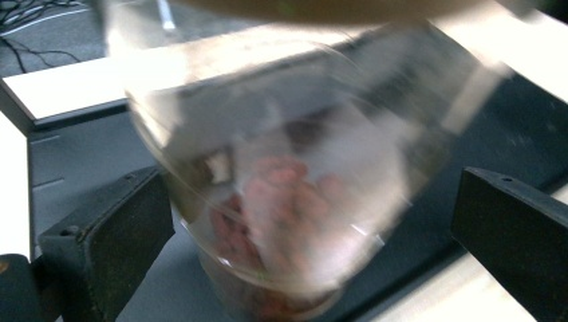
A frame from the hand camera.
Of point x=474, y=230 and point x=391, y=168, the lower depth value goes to point x=474, y=230.
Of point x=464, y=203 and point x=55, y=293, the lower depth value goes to point x=55, y=293.
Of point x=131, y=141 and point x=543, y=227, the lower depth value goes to point x=543, y=227.
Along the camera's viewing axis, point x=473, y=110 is 0.24m out.
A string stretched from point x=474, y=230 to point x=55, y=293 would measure 0.10m.
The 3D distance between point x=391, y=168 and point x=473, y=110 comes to 0.11m.
